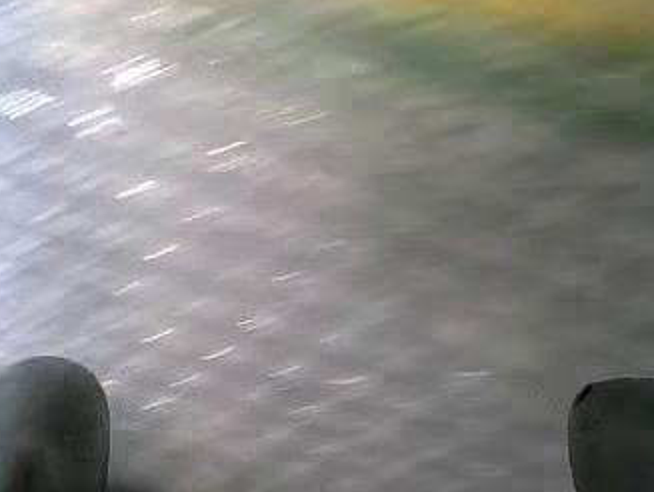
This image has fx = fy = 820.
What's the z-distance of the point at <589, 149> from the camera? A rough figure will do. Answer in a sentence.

The distance from the camera to the point at <589, 149> is 4in.

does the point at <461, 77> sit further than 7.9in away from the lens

no

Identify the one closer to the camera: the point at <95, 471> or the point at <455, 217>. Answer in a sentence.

Of the point at <95, 471> and the point at <455, 217>, nearest the camera position is the point at <95, 471>.

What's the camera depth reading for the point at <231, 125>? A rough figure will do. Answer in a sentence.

The point at <231, 125> is at a depth of 5in.

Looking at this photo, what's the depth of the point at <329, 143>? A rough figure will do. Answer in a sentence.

Looking through the camera, the point at <329, 143> is about 5in away.

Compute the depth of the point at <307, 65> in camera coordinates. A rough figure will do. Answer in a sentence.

The z-distance from the camera to the point at <307, 65> is 5in.

